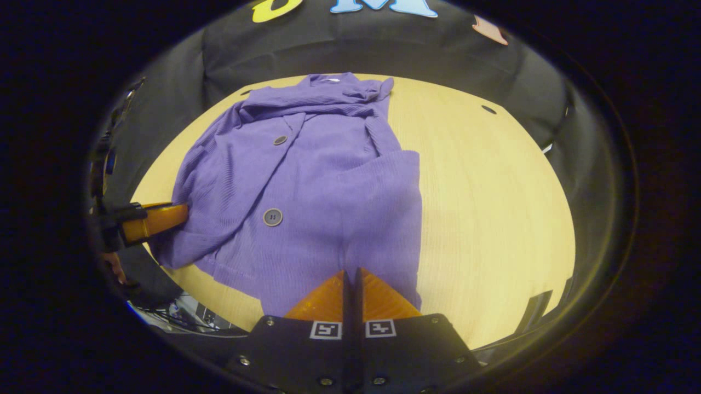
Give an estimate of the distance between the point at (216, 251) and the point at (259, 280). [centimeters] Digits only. 7
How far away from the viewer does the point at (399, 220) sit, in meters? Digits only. 0.15
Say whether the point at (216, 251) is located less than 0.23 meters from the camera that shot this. yep
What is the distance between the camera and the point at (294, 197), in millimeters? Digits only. 178
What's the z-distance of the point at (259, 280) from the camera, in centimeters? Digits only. 13
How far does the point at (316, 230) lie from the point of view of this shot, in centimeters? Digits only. 16
